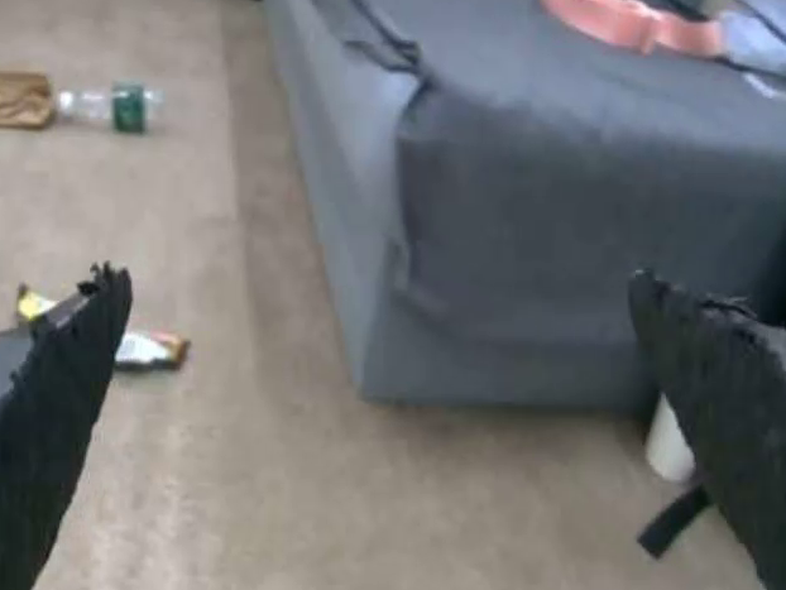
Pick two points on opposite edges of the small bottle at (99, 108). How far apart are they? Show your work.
True size ≈ 17.9 cm
Opposite edges: (57, 108), (159, 108)
Size in the image = 159 - 57 = 102 px
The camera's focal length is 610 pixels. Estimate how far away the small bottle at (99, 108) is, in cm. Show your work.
Depth = focal length · true size / size in the image = 610 · 17.9 / 102 = 107.0 cm
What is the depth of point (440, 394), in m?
0.737
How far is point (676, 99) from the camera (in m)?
0.681
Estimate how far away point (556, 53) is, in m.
0.717
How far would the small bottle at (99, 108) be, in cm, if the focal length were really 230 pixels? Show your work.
Depth = focal length · true size / size in the image = 230 · 17.9 / 102 = 40.4 cm
